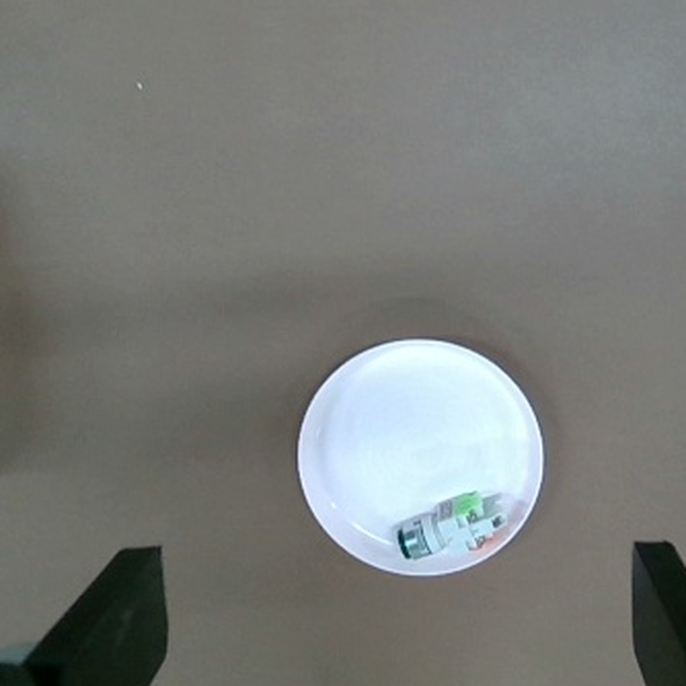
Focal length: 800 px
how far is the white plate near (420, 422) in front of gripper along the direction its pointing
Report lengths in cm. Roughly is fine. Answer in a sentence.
The gripper's remaining advance to be level with the white plate near (420, 422) is 43 centimeters.

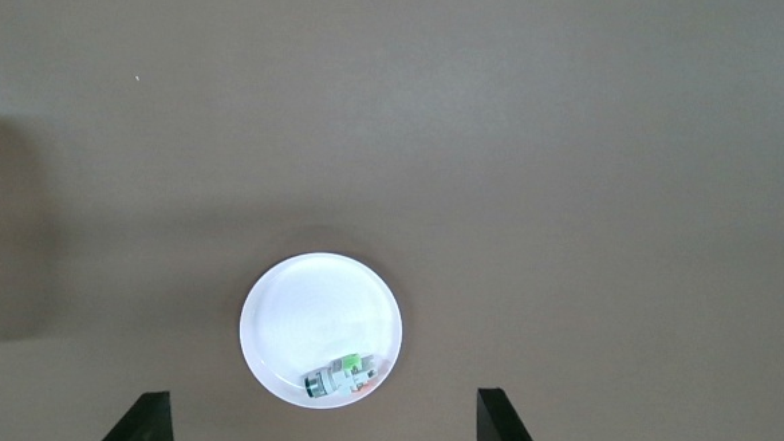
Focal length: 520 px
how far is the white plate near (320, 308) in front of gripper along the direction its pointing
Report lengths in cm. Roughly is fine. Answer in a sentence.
The gripper's remaining advance to be level with the white plate near (320, 308) is 42 centimeters.

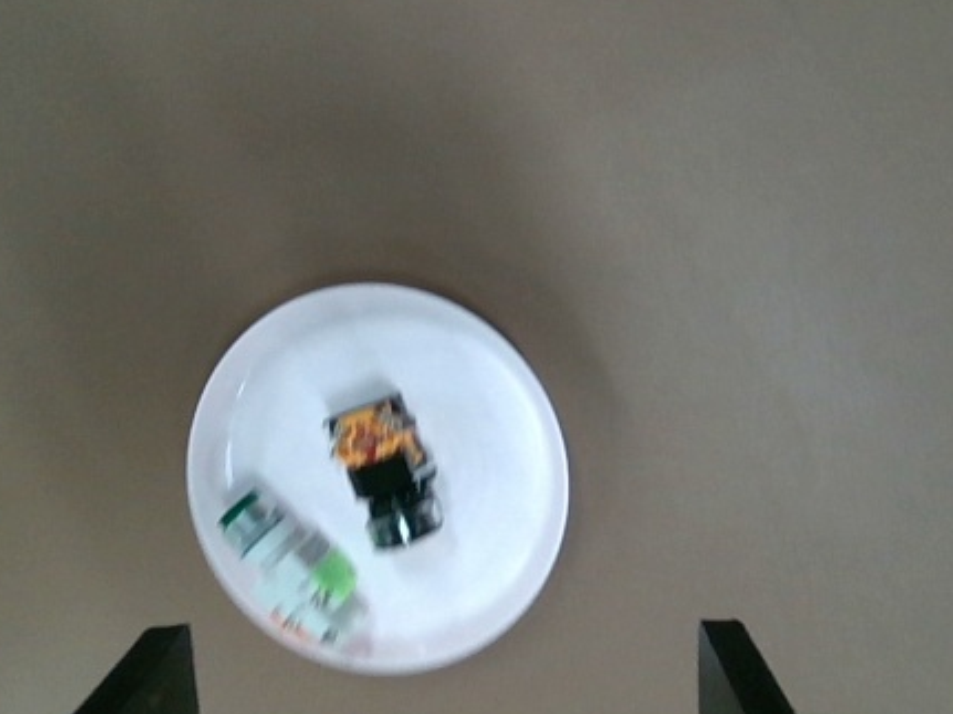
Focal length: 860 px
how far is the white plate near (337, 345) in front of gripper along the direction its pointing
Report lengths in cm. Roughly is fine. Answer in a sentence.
The gripper's remaining advance to be level with the white plate is 25 centimeters.

